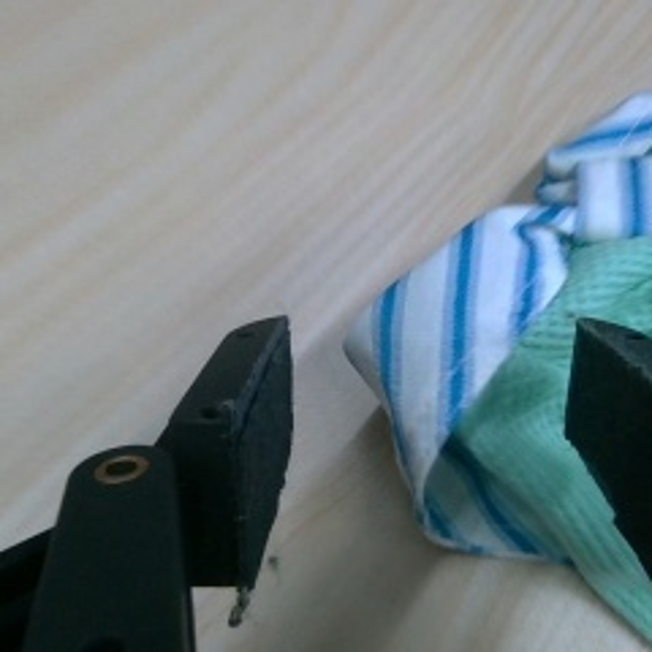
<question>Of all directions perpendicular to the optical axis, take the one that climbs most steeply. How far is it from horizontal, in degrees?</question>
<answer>27 degrees.</answer>
